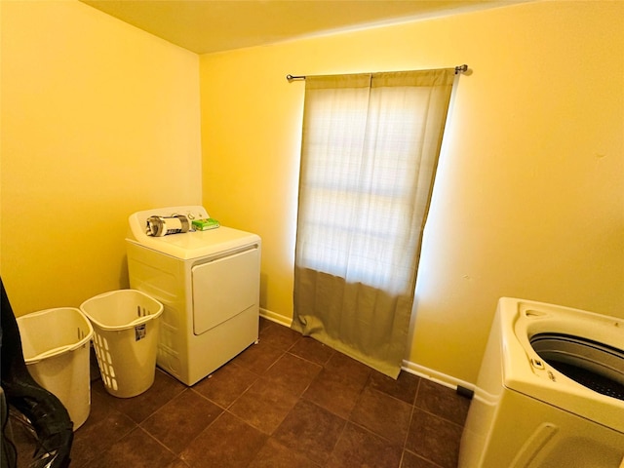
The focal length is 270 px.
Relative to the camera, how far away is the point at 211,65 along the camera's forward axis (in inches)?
93.2

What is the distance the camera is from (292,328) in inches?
94.0

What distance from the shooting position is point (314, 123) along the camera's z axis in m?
1.94

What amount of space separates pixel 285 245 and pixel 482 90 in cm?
171

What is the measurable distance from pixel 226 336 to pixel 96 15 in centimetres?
225

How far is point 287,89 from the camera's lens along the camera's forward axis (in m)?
2.07

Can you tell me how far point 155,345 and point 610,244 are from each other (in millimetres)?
2546

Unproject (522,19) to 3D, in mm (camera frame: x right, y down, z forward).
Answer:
(1070, -1090, 1371)

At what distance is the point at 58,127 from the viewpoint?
1658 mm

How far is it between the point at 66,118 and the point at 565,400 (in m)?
2.69

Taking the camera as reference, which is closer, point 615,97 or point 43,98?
point 615,97

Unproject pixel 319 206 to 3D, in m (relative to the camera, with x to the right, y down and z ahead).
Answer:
(0.06, -0.21, 2.04)

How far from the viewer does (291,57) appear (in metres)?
2.01

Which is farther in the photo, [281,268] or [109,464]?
[281,268]

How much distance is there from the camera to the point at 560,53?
132 cm

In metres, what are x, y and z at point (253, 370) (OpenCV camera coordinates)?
(-0.41, 0.96, 1.90)

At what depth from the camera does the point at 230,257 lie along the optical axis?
175 cm

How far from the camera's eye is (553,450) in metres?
0.76

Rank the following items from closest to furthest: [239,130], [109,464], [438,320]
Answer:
[109,464] < [438,320] < [239,130]

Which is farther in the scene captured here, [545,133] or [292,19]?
[292,19]

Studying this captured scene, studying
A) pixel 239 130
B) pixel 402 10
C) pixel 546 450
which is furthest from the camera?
pixel 239 130

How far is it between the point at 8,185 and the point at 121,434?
4.93 feet

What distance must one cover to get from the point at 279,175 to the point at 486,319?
179cm
